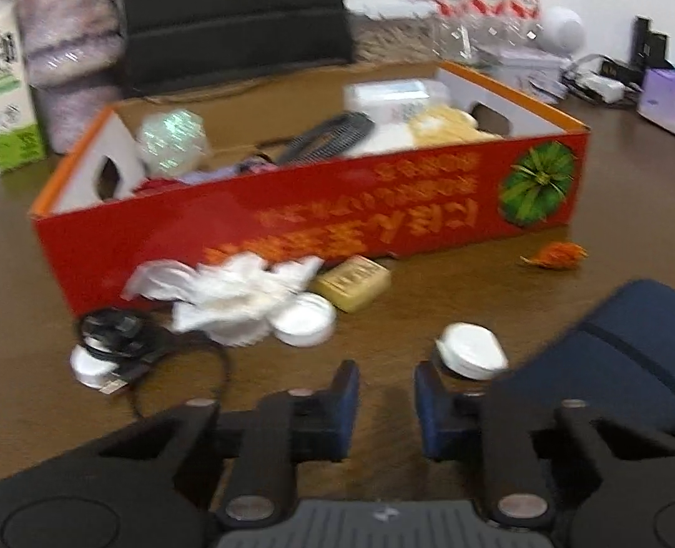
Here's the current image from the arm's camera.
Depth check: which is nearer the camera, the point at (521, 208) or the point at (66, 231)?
The point at (66, 231)

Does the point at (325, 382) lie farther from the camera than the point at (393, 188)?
No

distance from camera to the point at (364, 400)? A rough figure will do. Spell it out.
Twenty centimetres

